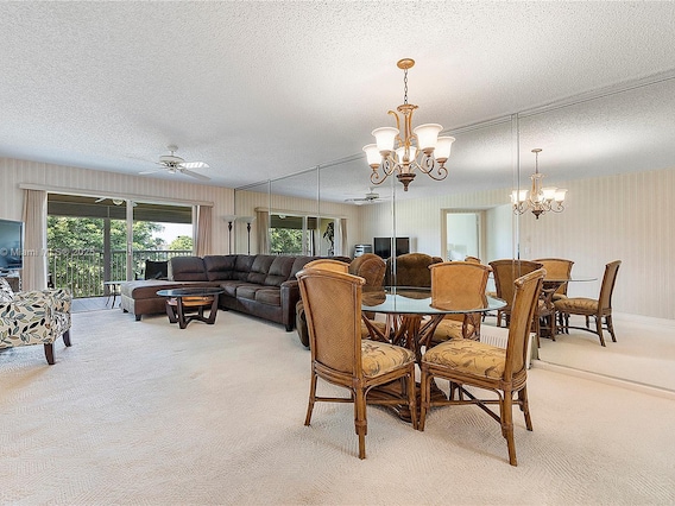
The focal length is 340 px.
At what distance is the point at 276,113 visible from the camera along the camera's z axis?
11.2 feet

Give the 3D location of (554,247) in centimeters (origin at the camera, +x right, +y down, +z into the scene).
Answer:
(206, -5, 334)

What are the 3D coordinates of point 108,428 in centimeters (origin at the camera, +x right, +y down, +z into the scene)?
(-134, 102, 193)

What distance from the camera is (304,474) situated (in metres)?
1.58

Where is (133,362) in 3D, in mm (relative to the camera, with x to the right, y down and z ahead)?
(-1875, 1008, 3048)

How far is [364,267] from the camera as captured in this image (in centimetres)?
362

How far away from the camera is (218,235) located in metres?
7.49

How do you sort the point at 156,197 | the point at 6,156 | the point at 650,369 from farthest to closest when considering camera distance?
the point at 156,197
the point at 6,156
the point at 650,369

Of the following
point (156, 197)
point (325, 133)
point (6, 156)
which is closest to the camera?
point (325, 133)

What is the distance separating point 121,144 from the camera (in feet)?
14.2

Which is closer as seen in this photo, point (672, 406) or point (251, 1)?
point (251, 1)

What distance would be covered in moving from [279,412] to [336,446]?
1.68 feet

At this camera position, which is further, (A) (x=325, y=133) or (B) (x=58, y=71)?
(A) (x=325, y=133)

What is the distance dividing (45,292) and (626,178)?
540cm

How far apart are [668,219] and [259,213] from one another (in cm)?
629

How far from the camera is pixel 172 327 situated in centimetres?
444

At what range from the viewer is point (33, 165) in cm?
521

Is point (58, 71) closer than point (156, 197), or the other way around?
point (58, 71)

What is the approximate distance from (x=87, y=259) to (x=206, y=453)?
684 cm

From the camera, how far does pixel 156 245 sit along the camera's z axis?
7.13 metres

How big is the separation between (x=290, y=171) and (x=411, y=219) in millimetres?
2556

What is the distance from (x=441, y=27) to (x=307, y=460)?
2528mm

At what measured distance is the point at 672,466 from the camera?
5.60 ft
